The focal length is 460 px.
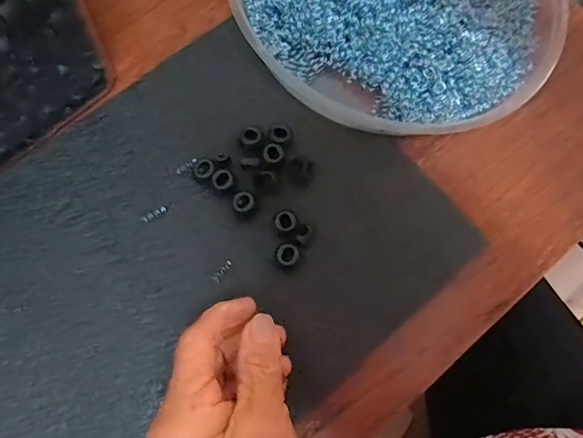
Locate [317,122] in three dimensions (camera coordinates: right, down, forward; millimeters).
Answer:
(18, -67, 318)

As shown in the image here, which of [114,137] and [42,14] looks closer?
[42,14]

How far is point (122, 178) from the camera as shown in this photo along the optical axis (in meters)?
0.31

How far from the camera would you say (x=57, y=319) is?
0.28m

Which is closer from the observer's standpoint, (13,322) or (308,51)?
(13,322)

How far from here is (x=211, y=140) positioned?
0.31m

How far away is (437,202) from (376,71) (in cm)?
10.1

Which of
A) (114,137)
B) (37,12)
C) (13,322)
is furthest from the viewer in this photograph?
(114,137)

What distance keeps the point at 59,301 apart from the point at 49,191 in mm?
74

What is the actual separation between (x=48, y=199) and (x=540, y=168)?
0.34 m

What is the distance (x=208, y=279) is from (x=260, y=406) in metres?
0.11

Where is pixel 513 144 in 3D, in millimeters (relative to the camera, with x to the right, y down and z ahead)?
(163, -55, 336)

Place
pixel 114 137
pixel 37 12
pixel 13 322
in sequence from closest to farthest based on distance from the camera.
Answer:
pixel 37 12 < pixel 13 322 < pixel 114 137

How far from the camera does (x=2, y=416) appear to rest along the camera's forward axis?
0.867 ft

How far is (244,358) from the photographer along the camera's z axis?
22.4 cm

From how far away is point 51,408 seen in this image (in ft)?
0.88

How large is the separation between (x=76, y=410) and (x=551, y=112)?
15.00 inches

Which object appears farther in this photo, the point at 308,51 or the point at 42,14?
the point at 308,51

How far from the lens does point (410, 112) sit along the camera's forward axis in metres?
0.31

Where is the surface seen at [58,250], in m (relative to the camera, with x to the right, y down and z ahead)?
(-0.151, 0.020, 0.296)

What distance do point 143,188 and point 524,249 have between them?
0.858 ft

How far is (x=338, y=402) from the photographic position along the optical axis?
10.89 inches

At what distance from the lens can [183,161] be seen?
308 millimetres
